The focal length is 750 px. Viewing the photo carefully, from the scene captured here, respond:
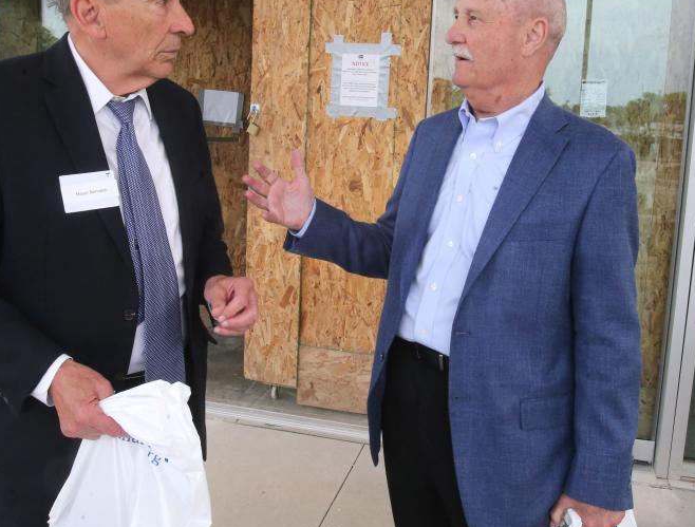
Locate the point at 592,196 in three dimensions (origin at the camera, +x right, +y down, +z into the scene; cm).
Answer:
(56, -15, 173)

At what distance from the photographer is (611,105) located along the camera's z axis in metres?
3.89

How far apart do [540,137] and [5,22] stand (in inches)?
166

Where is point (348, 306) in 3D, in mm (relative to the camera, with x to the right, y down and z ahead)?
(2, 259, 4518)

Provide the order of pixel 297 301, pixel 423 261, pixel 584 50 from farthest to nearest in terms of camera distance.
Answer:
pixel 297 301 > pixel 584 50 > pixel 423 261

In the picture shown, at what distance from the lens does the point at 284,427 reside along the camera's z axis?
175 inches

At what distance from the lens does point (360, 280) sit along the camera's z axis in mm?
4450

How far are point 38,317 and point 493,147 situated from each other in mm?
1186

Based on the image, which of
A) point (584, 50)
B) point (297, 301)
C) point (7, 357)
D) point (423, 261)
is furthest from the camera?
point (297, 301)

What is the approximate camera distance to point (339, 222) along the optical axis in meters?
2.14

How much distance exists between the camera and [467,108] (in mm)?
2007

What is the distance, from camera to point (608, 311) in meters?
1.72

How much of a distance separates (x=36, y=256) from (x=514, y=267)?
1104mm

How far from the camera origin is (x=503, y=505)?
1803mm

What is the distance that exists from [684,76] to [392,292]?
2.56 m

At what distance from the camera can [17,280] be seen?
171 centimetres

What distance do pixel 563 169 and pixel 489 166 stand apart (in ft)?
0.66

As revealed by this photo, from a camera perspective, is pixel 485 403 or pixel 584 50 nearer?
pixel 485 403

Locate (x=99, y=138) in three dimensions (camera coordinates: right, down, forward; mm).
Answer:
(-595, -300, 1768)

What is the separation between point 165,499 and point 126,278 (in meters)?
0.52

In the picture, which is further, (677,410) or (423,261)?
(677,410)

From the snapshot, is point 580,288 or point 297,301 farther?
point 297,301

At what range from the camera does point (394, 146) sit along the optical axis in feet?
14.0
